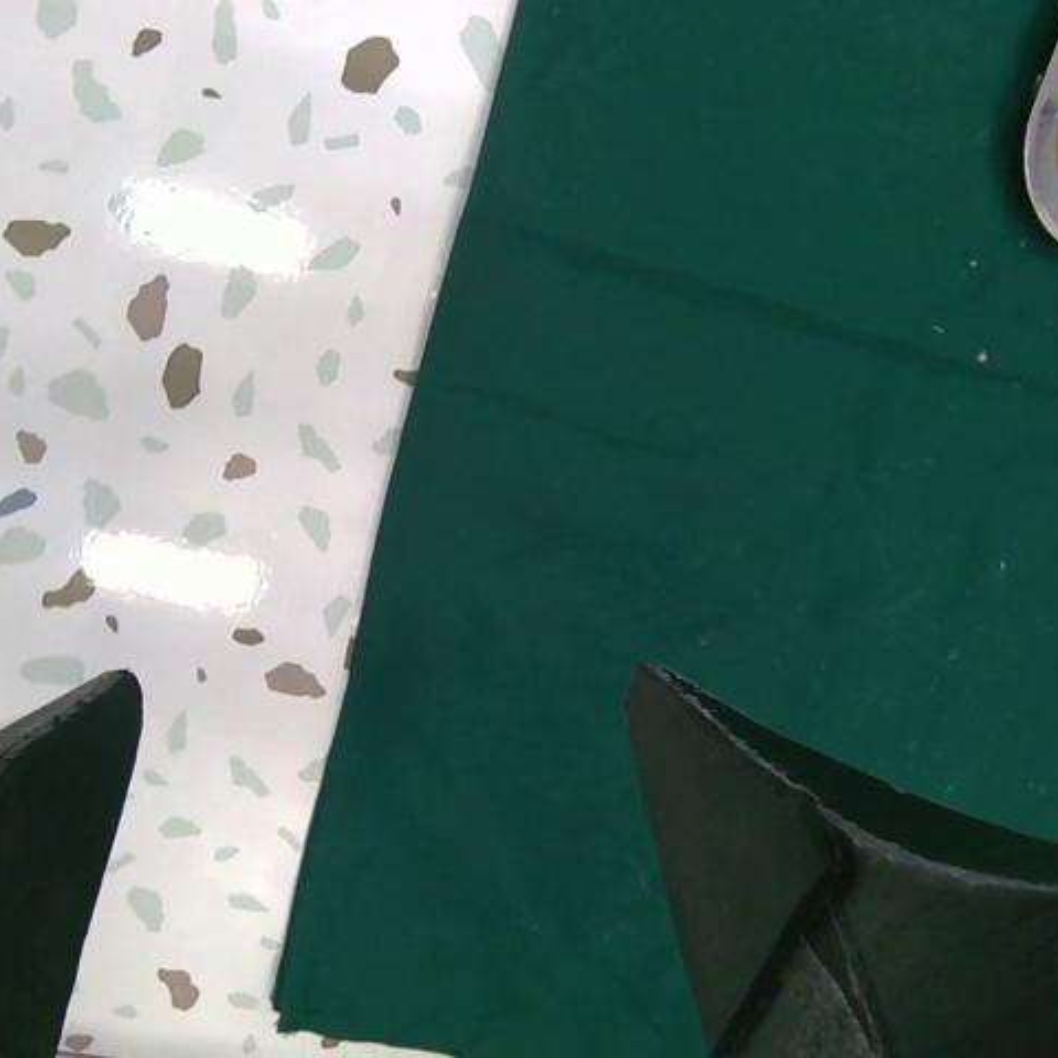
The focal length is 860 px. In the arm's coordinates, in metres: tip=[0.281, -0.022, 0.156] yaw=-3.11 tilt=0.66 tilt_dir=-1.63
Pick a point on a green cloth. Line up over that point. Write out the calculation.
Green cloth: pixel (763, 428)
Where the gripper would land: (374, 532)
Error right in the image ≈ 0.132 m
Error up in the image ≈ 0.035 m
Image right, in the arm's axes = (cos(yaw), sin(yaw)) = (cos(-3.11), sin(-3.11)) = (-1.000, -0.032)
Image up, in the arm's axes = (-sin(yaw), cos(yaw)) = (0.032, -1.000)
Move = error right · image right + error up · image up = 0.132 · (-1.000, -0.032) + 0.035 · (0.032, -1.000) = (-0.131, -0.039) m
New position = tip + move = (0.281, -0.022) + (-0.131, -0.039) = (0.150, -0.061) m
Distance to move = √((-0.131)² + (-0.039)²) = 0.137 m
Lined up before the move (within 0.02 m)? 0.137 ≥ 0.02, so no
